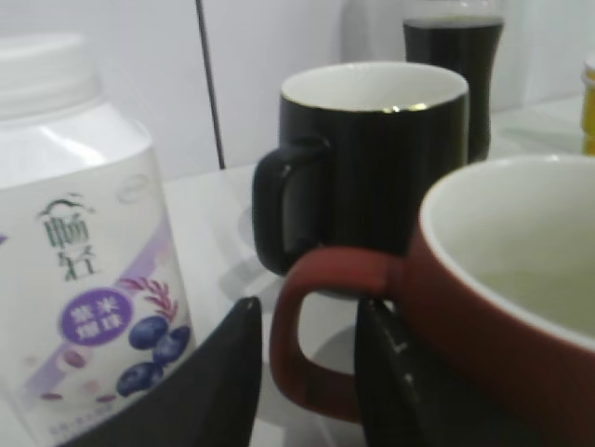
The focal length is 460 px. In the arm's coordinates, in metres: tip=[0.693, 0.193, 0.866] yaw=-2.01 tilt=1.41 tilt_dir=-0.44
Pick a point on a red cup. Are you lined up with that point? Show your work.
Red cup: at (503, 307)
Where the gripper would land, going straight down: (308, 341)
Offset right in the image ≈ 0.036 m
Offset up in the image ≈ -0.025 m, ignoring height (the point only appears above the landing spot because of the viewpoint)
Image right, in the arm's axes = (cos(yaw), sin(yaw)) = (cos(-2.01), sin(-2.01)) = (-0.425, -0.905)
Image up, in the arm's axes = (-sin(yaw), cos(yaw)) = (0.905, -0.425)
Move = offset right · image right + offset up · image up = 0.036 · (-0.425, -0.905) + (-0.025) · (0.905, -0.425) = (-0.038, -0.022) m
New position = tip + move = (0.693, 0.193) + (-0.038, -0.022) = (0.655, 0.171) m
Distance to move = √((-0.038)² + (-0.022)²) = 0.044 m
Lined up (within 0.02 m)? 0.044 ≥ 0.02, so no
